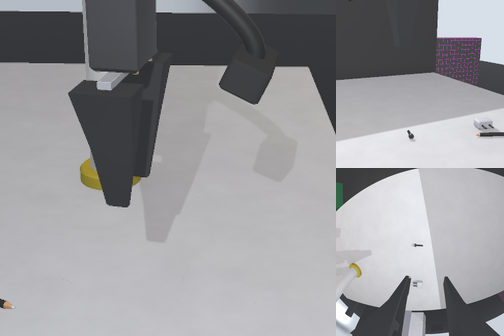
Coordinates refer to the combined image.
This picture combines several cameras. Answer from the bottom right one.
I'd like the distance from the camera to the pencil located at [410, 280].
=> around 37.1 cm
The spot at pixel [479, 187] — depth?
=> around 18.9 cm
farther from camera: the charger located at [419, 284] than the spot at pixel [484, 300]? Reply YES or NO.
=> NO
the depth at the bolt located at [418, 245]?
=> around 29.8 cm
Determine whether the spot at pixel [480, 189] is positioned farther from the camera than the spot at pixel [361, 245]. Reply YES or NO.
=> NO
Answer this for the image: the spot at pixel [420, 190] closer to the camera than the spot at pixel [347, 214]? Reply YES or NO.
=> YES
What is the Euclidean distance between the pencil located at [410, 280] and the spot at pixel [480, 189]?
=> around 47.7 cm
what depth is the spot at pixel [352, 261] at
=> around 37.9 cm
